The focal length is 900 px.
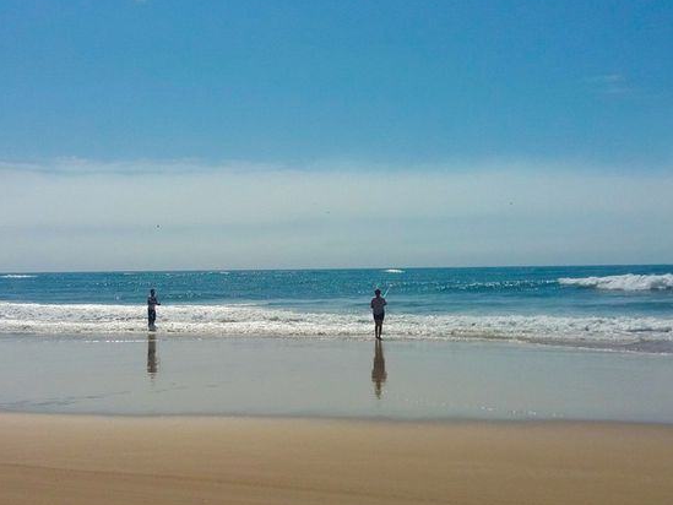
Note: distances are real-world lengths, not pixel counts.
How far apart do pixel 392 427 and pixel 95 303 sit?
2156 inches

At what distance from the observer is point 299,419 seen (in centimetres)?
1204

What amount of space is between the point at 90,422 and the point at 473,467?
5433 mm

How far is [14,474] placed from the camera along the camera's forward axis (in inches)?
313

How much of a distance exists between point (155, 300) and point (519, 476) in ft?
79.3

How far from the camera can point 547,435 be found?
11079mm

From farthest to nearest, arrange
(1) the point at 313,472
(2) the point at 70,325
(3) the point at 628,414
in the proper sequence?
(2) the point at 70,325 → (3) the point at 628,414 → (1) the point at 313,472

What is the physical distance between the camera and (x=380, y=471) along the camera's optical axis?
8.56 meters

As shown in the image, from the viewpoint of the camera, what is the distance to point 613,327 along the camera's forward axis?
3186cm

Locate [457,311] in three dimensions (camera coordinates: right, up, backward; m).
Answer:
(5.65, -2.83, -42.94)

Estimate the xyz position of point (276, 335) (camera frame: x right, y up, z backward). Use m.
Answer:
(-2.00, -2.75, -29.56)

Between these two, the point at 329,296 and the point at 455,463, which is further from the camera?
the point at 329,296

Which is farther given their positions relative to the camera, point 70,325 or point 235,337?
point 70,325

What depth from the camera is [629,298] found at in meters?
51.5

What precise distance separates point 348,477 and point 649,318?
31.4 m

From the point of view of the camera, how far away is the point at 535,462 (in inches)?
365

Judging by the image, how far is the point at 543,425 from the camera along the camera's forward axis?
1188 cm

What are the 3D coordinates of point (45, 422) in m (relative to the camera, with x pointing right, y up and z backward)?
(-3.87, -2.27, -11.59)

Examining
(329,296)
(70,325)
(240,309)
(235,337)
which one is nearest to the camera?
(235,337)

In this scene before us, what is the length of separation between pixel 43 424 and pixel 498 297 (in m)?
46.2

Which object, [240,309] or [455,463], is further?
[240,309]

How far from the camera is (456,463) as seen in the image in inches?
356

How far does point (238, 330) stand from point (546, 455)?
23.0 meters
